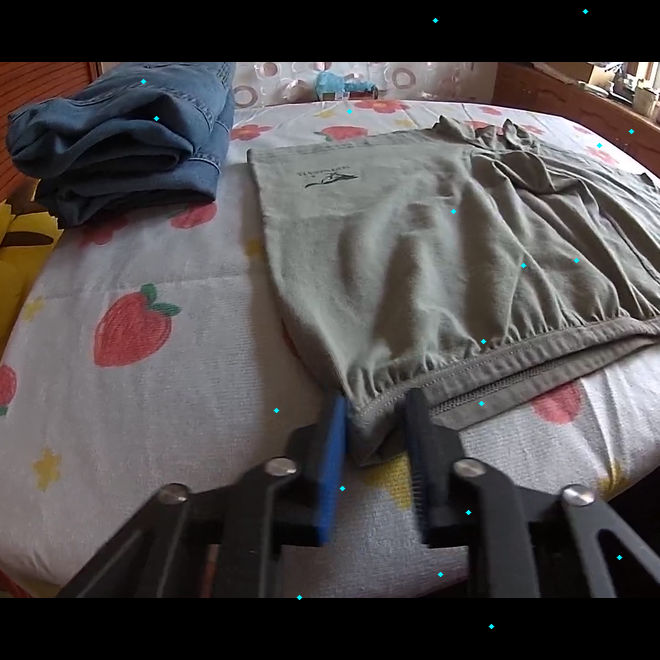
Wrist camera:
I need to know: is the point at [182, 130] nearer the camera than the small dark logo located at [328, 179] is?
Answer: yes
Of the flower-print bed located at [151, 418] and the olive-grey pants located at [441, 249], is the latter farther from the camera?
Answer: yes
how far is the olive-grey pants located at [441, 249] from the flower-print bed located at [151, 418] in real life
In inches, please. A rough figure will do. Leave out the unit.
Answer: 7
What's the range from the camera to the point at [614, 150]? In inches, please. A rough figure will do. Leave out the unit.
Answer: 14
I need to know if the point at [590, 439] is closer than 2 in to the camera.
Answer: no
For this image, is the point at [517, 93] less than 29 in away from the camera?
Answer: no
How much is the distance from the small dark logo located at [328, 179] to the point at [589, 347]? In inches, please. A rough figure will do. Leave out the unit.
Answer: 8
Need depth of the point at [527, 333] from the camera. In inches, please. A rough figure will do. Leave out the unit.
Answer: 6
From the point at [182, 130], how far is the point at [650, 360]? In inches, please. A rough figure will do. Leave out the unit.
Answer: 12
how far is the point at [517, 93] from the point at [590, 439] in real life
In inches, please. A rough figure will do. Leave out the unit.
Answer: 92
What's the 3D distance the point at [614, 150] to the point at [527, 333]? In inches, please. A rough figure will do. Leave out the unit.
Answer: 19
